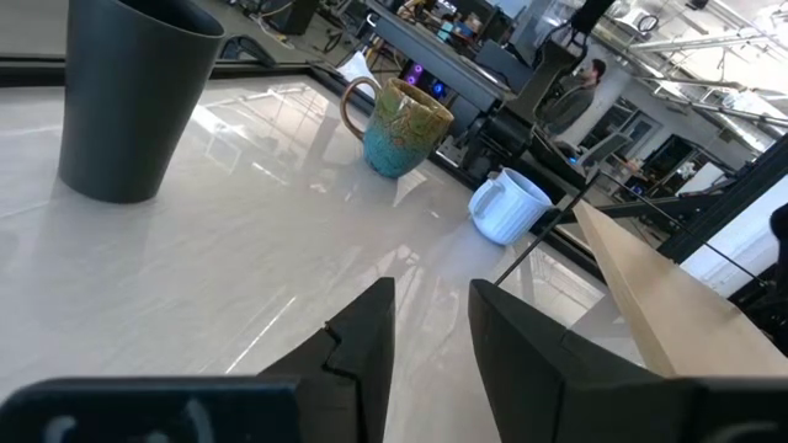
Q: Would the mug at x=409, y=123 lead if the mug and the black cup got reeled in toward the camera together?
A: no
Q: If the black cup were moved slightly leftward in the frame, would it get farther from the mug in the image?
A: yes
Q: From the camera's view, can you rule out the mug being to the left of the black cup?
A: yes
